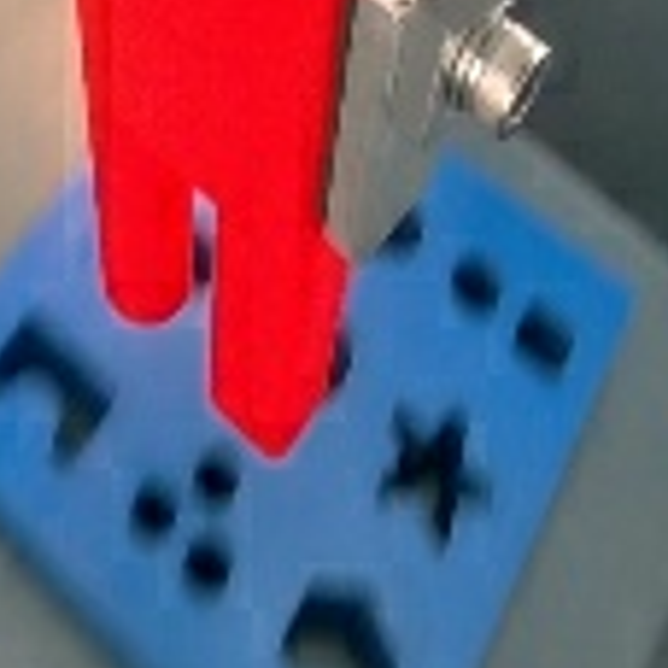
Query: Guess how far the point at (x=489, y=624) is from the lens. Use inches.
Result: In camera coordinates, the point at (x=489, y=624) has a depth of 14.3 inches.
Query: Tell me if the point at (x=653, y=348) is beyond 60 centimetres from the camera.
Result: Nope.
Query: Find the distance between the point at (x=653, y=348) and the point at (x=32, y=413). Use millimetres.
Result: The distance separating the point at (x=653, y=348) and the point at (x=32, y=413) is roughly 301 millimetres.
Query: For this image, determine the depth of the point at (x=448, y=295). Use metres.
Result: Along the camera's viewing axis, the point at (x=448, y=295) is 0.415 metres out.
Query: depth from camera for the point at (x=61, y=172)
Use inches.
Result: From where the picture was taken, the point at (x=61, y=172) is about 18.4 inches away.
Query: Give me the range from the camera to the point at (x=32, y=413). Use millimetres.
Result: The point at (x=32, y=413) is at a depth of 364 millimetres.
